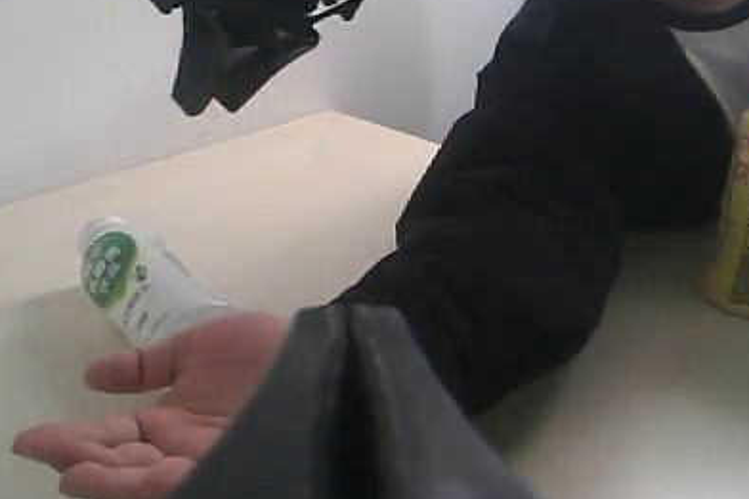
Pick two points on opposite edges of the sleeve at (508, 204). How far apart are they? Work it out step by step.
Real size ≈ 15.2 cm
Edges: (435, 159), (618, 273)
Size in pixels = sqrt((618 - 435)^2 + (273 - 159)^2) = 216 px
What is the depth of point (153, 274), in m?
0.615
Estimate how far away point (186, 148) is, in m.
1.012
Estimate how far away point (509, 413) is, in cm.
59.2
